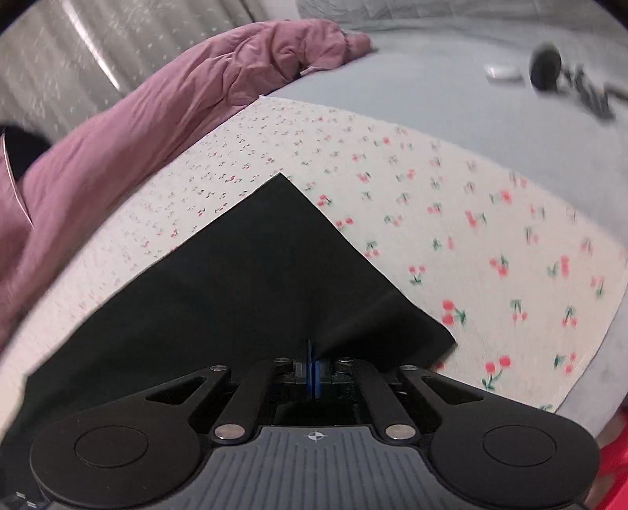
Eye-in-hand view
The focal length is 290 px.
Who's farther from the camera here, pixel x=400, y=188 or pixel x=235, y=60?
pixel x=235, y=60
Is the camera closer to pixel x=468, y=95 than to pixel x=413, y=160? True or false?
false
Tell me how far into the scene pixel x=396, y=263 sits, measured from the camera.
approx. 189 mm
Camera-to-pixel x=268, y=51 range?
approx. 581 mm
Work out how far pixel x=448, y=55 is from the camera's viewpoint.
approx. 418 mm
